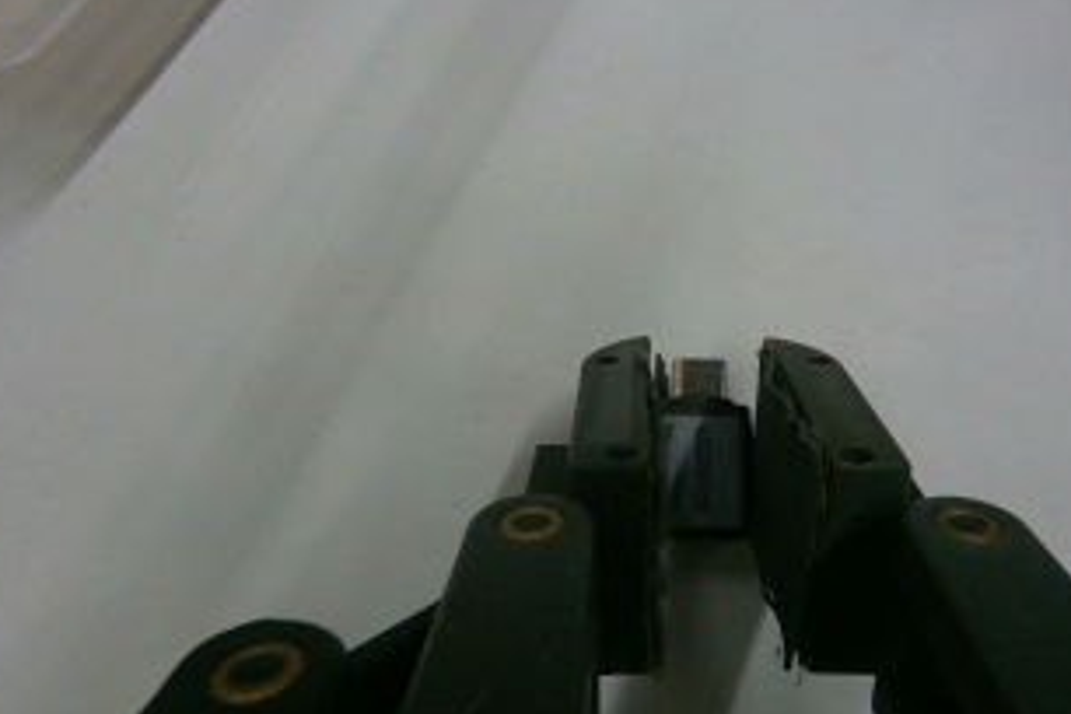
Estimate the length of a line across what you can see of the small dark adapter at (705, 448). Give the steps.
Actual span ≈ 2.2 cm
Edges: (705, 362), (705, 537)
Span in pixels = 537 - 362 = 175 px
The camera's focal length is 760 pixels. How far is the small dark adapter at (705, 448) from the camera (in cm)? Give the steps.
Distance = focal length × actual span / span in pixels = 760 × 2.2 / 175 = 9.6 cm
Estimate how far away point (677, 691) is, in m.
0.101
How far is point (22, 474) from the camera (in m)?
0.111
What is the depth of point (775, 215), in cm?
13.1
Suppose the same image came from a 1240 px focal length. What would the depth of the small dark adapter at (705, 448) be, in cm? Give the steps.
Distance = focal length × actual span / span in pixels = 1240 × 2.2 / 175 = 15.6 cm
